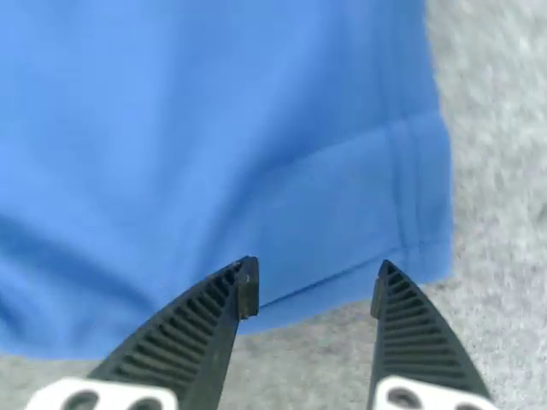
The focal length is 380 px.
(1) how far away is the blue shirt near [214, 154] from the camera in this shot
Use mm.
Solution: Approximately 149mm.
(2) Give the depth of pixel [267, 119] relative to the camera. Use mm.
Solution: Its depth is about 146mm.
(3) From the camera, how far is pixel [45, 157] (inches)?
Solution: It's roughly 5.7in from the lens.
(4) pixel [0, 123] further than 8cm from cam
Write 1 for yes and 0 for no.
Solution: 1
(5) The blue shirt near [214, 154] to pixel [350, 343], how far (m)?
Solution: It's about 0.099m.
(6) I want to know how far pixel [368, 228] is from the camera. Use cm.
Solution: About 15.7cm from the camera.
